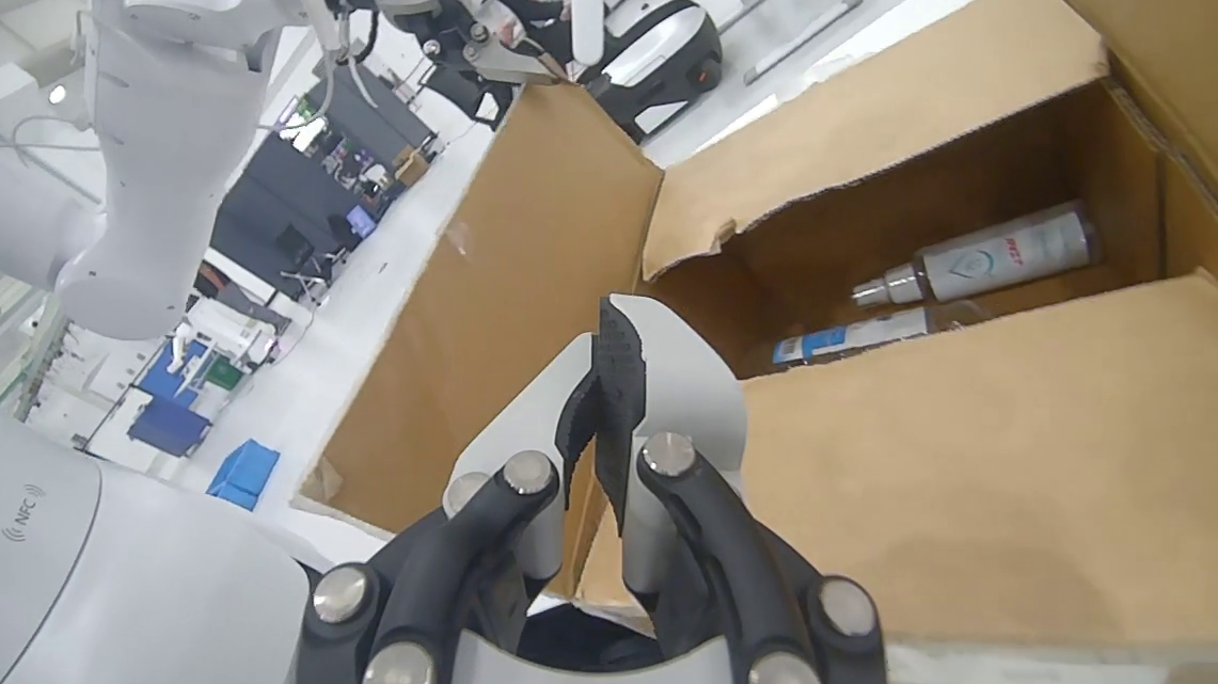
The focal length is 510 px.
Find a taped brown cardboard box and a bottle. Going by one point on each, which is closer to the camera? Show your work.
Taped brown cardboard box: pixel (1066, 498), depth: about 13.2 cm
Bottle: pixel (1053, 240), depth: about 27.5 cm
Depths: 13.2 < 27.5
Closer: taped brown cardboard box
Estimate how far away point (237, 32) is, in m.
0.31
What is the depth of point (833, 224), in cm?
34.5
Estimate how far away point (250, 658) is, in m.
0.38
